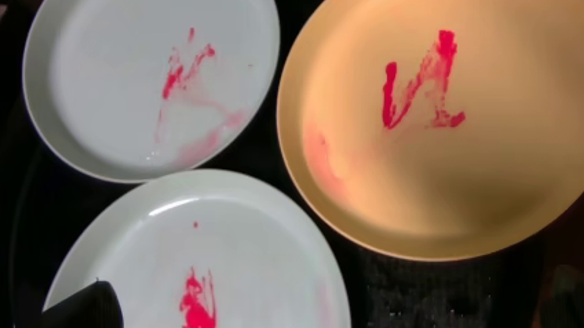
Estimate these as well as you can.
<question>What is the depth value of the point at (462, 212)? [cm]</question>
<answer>Somewhere near 23.8 centimetres.</answer>
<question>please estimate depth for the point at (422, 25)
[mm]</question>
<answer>Somewhere near 266 millimetres.</answer>
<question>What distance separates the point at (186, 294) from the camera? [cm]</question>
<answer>Maybe 27.6 centimetres.</answer>
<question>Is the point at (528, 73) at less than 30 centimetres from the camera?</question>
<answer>yes</answer>
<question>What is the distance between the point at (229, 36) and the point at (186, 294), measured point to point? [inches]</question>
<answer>6.8 inches or so.</answer>
